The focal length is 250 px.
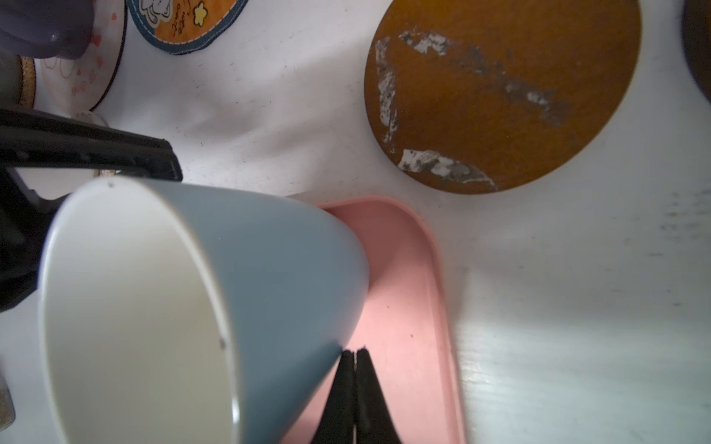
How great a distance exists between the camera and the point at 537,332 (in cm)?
11.7

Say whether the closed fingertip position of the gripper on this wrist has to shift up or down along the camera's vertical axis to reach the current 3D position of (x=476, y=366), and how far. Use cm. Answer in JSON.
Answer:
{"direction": "down", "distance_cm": 2.0}

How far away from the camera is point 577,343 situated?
11.2 centimetres

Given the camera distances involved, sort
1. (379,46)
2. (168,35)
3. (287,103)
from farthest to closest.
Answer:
(168,35) > (287,103) > (379,46)

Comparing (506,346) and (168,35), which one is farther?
(168,35)

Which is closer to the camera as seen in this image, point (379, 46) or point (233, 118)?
point (379, 46)

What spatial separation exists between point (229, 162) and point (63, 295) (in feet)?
0.43

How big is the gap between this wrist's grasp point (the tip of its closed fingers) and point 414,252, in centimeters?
6.1

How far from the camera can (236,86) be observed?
0.18m

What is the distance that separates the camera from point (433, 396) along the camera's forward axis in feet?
0.44

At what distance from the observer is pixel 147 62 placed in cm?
22.3

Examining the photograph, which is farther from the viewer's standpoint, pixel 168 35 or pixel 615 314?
pixel 168 35

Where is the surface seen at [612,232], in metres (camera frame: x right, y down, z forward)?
(0.110, 0.005, 0.106)

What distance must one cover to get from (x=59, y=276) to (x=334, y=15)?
0.557 feet

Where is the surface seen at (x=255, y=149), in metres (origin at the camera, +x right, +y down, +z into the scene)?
(-0.070, -0.047, 0.179)

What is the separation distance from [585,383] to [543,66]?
130 millimetres

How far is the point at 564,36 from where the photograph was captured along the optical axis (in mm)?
101

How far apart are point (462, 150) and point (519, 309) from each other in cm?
7.6

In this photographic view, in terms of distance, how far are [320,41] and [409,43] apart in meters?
0.06

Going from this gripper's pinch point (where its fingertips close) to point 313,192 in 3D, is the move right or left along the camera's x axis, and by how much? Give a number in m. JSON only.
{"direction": "left", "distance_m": 0.027}

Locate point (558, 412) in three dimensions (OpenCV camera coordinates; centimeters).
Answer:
(9.5, 8.4, 11.5)

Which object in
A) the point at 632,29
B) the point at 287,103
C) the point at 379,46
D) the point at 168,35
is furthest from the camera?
the point at 168,35

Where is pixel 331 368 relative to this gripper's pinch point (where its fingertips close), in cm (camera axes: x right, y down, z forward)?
(-0.8, -0.3, -0.9)

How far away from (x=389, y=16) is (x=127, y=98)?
10.14 inches

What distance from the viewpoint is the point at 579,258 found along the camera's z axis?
11.0 centimetres

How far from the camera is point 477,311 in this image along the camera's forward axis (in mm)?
127

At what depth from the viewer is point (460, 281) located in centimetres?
12.9
